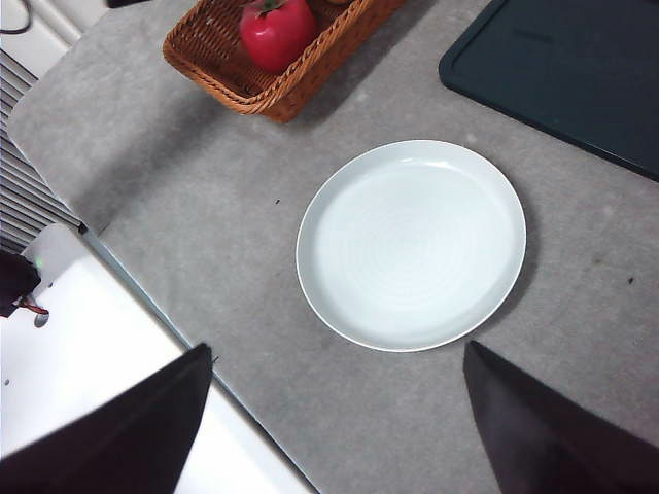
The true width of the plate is one hundred eighty-four millimetres.
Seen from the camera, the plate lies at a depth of three hundred eighty-two millimetres.
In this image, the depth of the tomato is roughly four hundred forty-eight millimetres.
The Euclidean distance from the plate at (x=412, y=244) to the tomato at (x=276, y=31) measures two hundred forty-seven millimetres.
